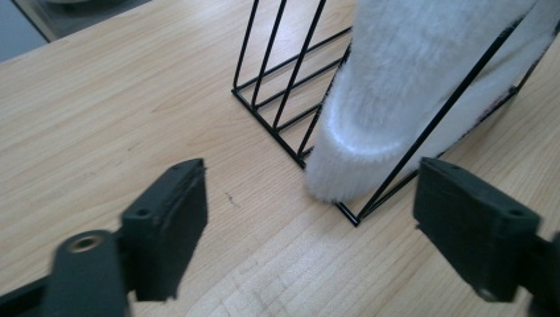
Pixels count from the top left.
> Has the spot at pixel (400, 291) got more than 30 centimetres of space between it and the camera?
No
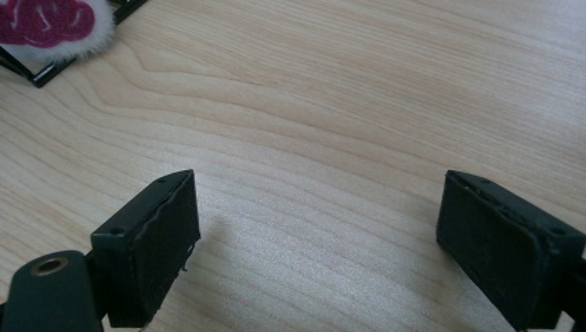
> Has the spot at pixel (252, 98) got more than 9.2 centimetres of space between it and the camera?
Yes
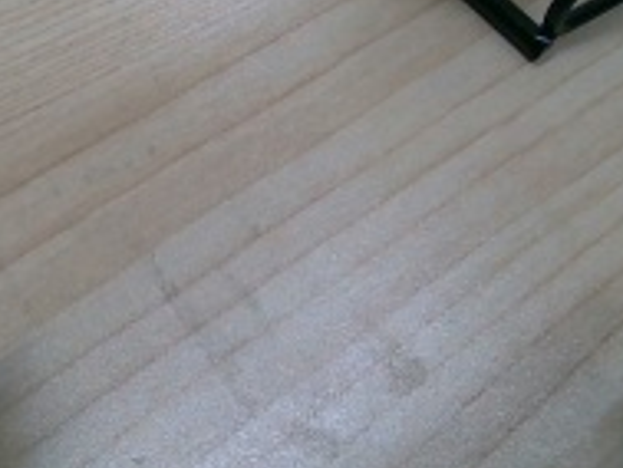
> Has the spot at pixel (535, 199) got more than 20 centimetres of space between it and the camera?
No
